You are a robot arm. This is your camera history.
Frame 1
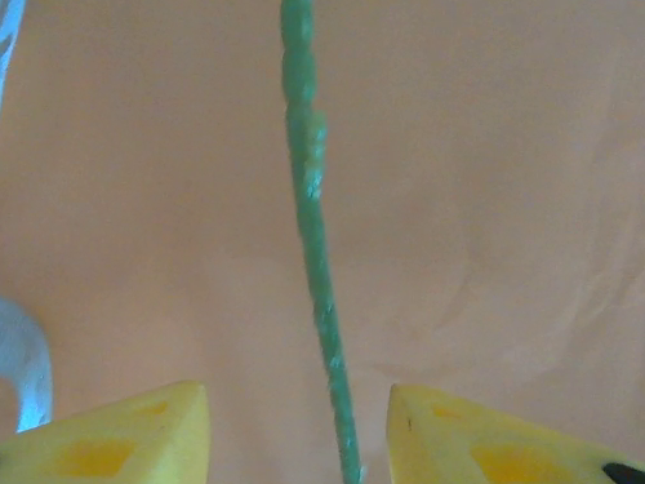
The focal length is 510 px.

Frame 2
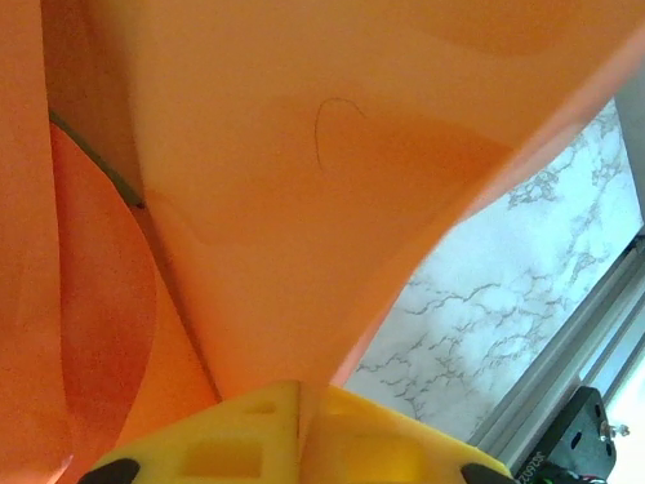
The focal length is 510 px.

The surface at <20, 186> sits 13.4 cm from the camera.
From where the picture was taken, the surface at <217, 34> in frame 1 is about 10.3 cm away.
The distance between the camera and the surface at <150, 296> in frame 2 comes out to 15.5 cm.
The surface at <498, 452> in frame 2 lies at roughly 30.9 cm from the camera.
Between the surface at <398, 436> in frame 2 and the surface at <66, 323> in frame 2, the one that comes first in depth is the surface at <398, 436> in frame 2.
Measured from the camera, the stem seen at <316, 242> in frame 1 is 11.8 cm away.
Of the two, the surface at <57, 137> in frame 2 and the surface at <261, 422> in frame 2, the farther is the surface at <57, 137> in frame 2.
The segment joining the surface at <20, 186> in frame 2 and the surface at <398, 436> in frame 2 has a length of 12.1 cm.
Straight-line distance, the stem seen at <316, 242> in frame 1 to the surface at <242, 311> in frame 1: 2.4 cm.
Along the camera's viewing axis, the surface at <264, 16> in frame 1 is 10.4 cm out.
